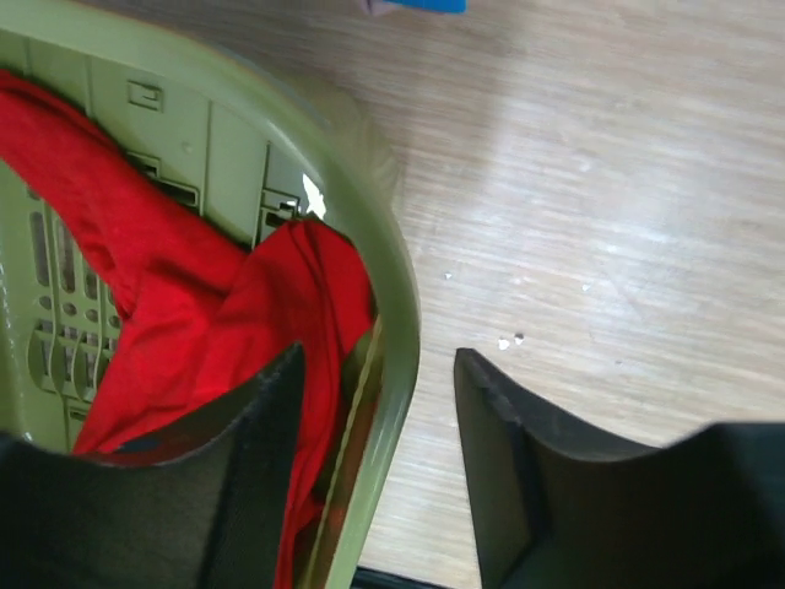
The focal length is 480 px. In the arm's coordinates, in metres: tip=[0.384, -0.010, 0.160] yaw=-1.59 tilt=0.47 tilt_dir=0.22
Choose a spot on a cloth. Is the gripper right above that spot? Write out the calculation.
Cloth: pixel (209, 309)
Spot straight below the gripper: (415, 226)
Gap right in the picture ≈ -0.115 m
Gap up in the picture ≈ -0.042 m
Picture right, in the arm's axes = (cos(yaw), sin(yaw)) = (cos(-1.59), sin(-1.59)) = (-0.019, -1.000)
Picture up, in the arm's axes = (-sin(yaw), cos(yaw)) = (1.000, -0.019)
Move = gap right × picture right + gap up × picture up = -0.115 × (-0.019, -1.000) + (-0.042) × (1.000, -0.019) = (-0.040, 0.116) m
New position = tip + move = (0.384, -0.010) + (-0.040, 0.116) = (0.344, 0.106) m
Distance to move = √((-0.040)² + 0.116²) = 0.123 m
Lined up (within 0.02 m)? 0.123 ≥ 0.02, so no
